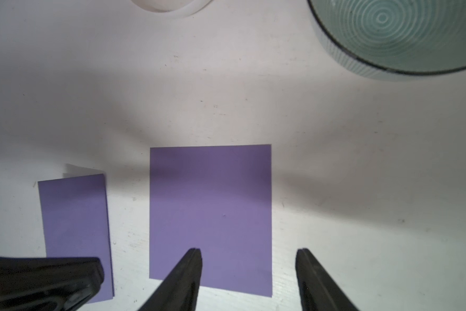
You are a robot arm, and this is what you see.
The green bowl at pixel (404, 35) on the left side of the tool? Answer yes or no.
no

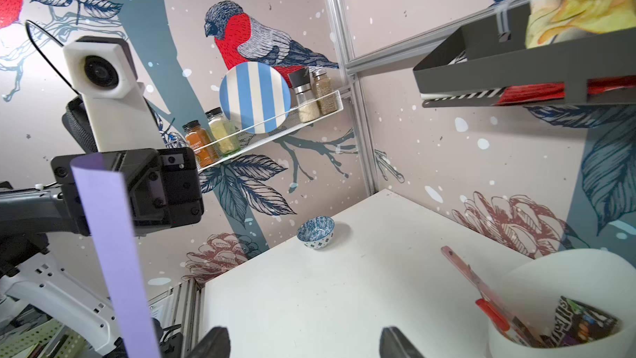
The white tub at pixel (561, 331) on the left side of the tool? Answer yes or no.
no

